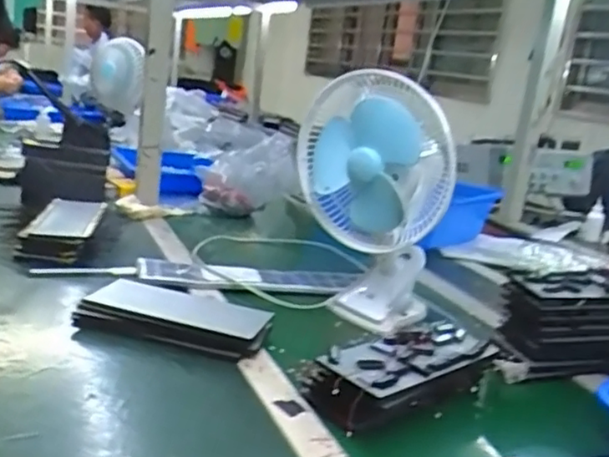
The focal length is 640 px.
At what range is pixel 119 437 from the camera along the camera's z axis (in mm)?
534

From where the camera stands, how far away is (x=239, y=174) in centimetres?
132.1

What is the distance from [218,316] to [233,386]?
3.74 inches

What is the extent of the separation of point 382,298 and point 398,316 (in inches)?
1.25

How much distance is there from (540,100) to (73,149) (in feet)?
3.489

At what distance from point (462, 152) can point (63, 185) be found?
1072 millimetres

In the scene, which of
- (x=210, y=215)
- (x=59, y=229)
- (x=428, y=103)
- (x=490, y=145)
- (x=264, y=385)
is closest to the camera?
(x=264, y=385)

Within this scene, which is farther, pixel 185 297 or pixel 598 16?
pixel 598 16

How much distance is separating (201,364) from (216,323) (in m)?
0.046

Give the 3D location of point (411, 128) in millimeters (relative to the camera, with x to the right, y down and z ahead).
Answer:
(133, -125, 801)

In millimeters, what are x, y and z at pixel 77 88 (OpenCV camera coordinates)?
(-815, -504, 2311)

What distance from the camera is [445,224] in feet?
3.833

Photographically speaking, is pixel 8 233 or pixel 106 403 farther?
pixel 8 233

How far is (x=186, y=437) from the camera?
546 mm

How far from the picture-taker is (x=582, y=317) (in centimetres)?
72.2

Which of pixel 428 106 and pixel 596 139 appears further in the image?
pixel 596 139

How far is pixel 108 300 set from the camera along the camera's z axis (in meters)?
0.716

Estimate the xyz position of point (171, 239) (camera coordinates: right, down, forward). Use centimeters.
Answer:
(-21.4, 1.8, 104.0)

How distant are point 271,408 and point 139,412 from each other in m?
0.120

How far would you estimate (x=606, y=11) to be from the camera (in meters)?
2.569

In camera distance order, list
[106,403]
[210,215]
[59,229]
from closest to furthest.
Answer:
[106,403], [59,229], [210,215]

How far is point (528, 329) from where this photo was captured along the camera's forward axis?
738mm

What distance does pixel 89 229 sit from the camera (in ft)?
2.947
